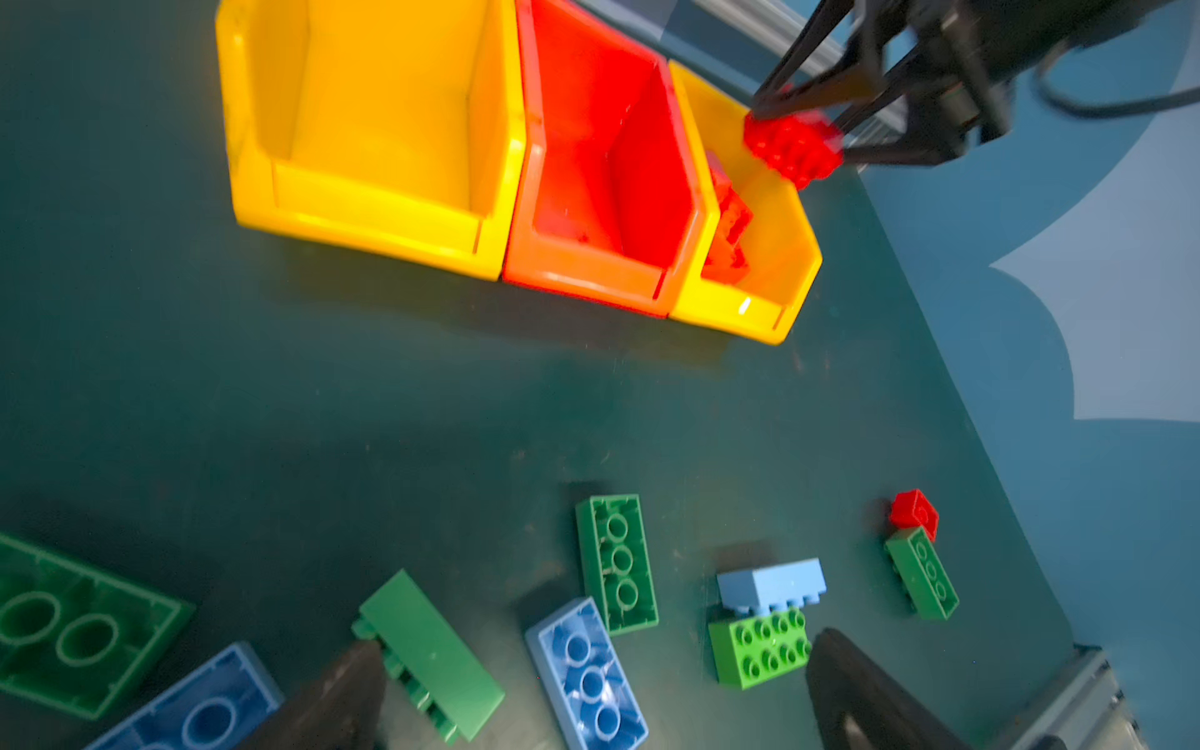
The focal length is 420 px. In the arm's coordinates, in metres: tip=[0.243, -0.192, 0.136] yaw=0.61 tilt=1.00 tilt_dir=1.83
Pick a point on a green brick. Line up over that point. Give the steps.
Green brick: at (619, 582)
Where the gripper would land: (460, 640)
Offset right in the picture: about 0.073 m
Offset up in the picture: about 0.024 m
Picture right, in the arm's axes = (cos(yaw), sin(yaw)) = (cos(0.61), sin(0.61)) = (0.820, 0.573)
Picture up, in the arm's axes = (-sin(yaw), cos(yaw)) = (-0.573, 0.820)
Move = offset right * picture right + offset up * picture up = 0.073 * (0.820, 0.573) + 0.024 * (-0.573, 0.820) = (0.046, 0.062) m
Goal = tip + move = (0.243, -0.192) + (0.046, 0.062) = (0.289, -0.130) m
Length of the move = sqrt(0.046^2 + 0.062^2) = 0.077 m
Lined up before the move (within 0.02 m)? 0.077 >= 0.02, so no
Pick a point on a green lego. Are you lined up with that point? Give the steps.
Green lego: at (452, 689)
Where the gripper would land: (460, 640)
Offset right in the picture: about -0.008 m
Offset up in the picture: about -0.014 m
Picture right, in the arm's axes = (cos(yaw), sin(yaw)) = (cos(0.61), sin(0.61)) = (0.820, 0.573)
Picture up, in the arm's axes = (-sin(yaw), cos(yaw)) = (-0.573, 0.820)
Move = offset right * picture right + offset up * picture up = -0.008 * (0.820, 0.573) + (-0.014) * (-0.573, 0.820) = (0.001, -0.016) m
Goal = tip + move = (0.243, -0.192) + (0.001, -0.016) = (0.244, -0.208) m
Length of the move = sqrt(0.001^2 + (-0.016)^2) = 0.016 m
Lined up (within 0.02 m)? 0.016 < 0.02, so yes
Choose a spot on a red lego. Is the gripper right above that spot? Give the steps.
Red lego: at (914, 511)
Where the gripper would land: (460, 640)
Offset right in the picture: about 0.384 m
Offset up in the picture: about 0.088 m
Picture right, in the arm's axes = (cos(yaw), sin(yaw)) = (cos(0.61), sin(0.61)) = (0.820, 0.573)
Picture up, in the arm's axes = (-sin(yaw), cos(yaw)) = (-0.573, 0.820)
Move = offset right * picture right + offset up * picture up = 0.384 * (0.820, 0.573) + 0.088 * (-0.573, 0.820) = (0.264, 0.292) m
Goal = tip + move = (0.243, -0.192) + (0.264, 0.292) = (0.507, 0.100) m
Length of the move = sqrt(0.264^2 + 0.292^2) = 0.394 m
Lined up (within 0.02 m)? 0.394 >= 0.02, so no
